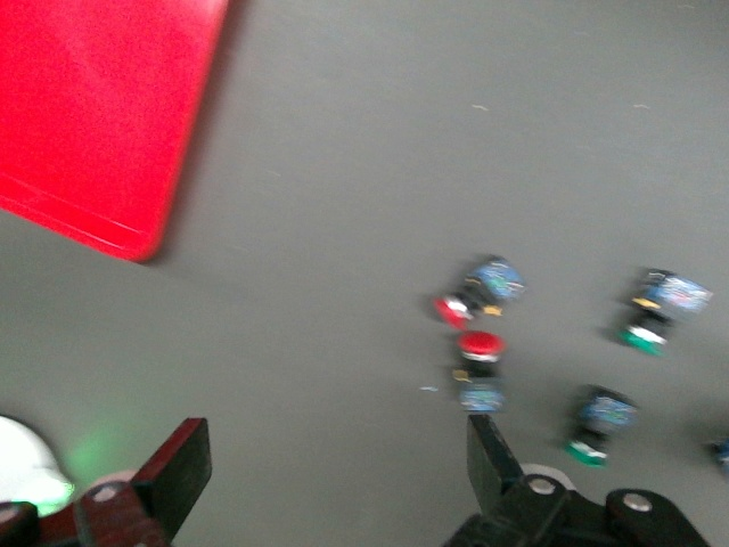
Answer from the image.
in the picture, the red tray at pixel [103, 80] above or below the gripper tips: above
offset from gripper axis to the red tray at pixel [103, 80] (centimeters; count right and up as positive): [-25.2, 23.4]
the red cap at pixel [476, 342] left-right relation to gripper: right
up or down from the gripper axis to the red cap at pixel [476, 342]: down
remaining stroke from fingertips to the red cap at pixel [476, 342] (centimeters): 27.4
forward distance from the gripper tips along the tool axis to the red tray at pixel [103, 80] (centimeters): 28.9
